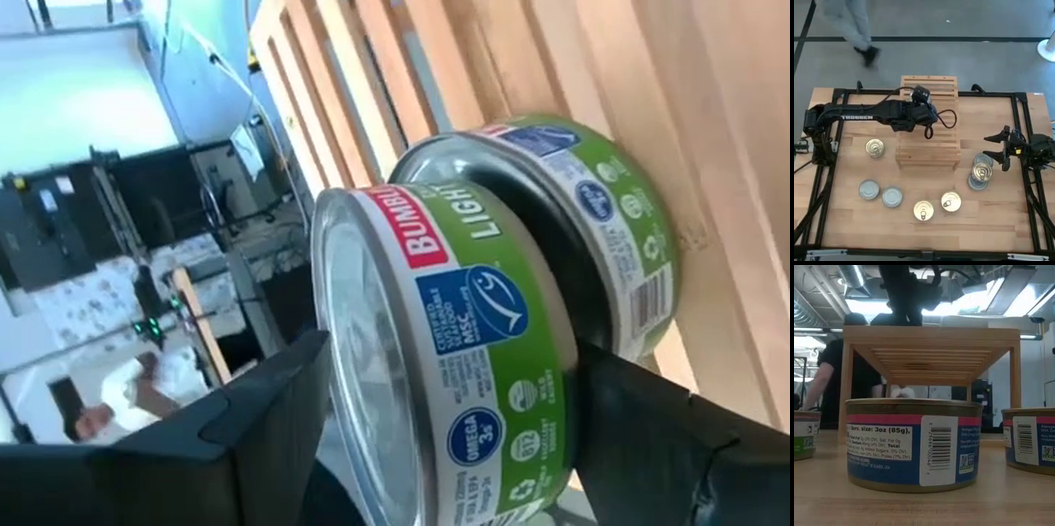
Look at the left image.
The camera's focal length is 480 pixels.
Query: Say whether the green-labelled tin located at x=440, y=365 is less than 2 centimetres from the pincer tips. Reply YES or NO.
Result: NO
